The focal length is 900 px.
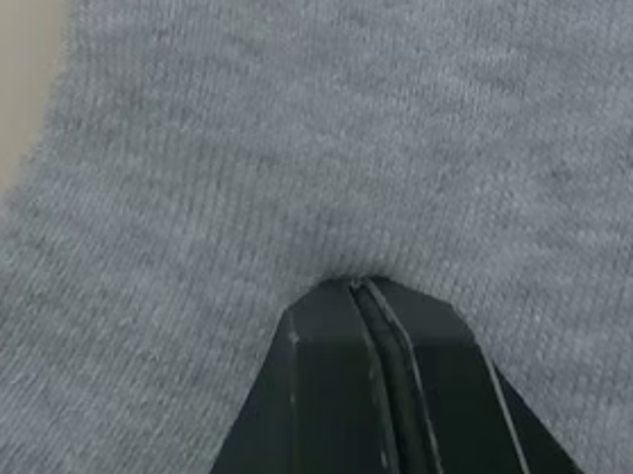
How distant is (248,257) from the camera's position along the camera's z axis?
95 mm

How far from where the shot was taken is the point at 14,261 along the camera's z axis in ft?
0.29

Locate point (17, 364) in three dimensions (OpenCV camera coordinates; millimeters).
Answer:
(-29, 12, 86)

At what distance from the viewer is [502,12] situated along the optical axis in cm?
10.9

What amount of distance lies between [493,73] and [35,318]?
59 millimetres

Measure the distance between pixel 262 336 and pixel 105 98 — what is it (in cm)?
3.1

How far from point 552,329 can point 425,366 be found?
27 mm

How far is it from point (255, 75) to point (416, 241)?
0.03 meters

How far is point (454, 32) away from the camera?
4.25 inches

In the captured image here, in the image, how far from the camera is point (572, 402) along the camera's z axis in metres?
0.09

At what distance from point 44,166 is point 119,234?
0.01 meters

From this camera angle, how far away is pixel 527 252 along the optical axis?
3.85 inches

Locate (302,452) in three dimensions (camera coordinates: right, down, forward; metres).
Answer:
(-0.001, 0.015, 0.063)

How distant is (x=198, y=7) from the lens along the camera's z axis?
10.1cm

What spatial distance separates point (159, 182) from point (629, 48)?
0.06m

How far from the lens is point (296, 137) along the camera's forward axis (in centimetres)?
10.0

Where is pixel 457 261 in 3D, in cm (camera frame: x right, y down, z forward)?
(1.5, 0.3, 9.7)

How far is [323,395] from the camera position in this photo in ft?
0.22
